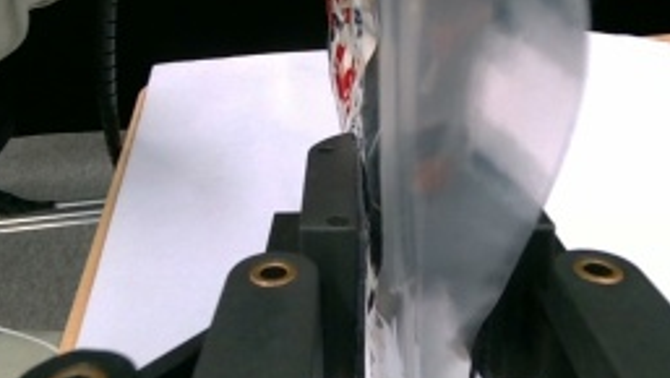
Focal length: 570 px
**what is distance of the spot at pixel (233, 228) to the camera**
12.8 inches

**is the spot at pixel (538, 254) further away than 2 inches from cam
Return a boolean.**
true

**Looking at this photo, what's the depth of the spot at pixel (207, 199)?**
13.6 inches

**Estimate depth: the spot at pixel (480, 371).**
3.4 inches

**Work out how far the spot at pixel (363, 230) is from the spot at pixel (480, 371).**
1.1 inches

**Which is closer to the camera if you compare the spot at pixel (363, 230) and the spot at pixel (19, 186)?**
the spot at pixel (363, 230)

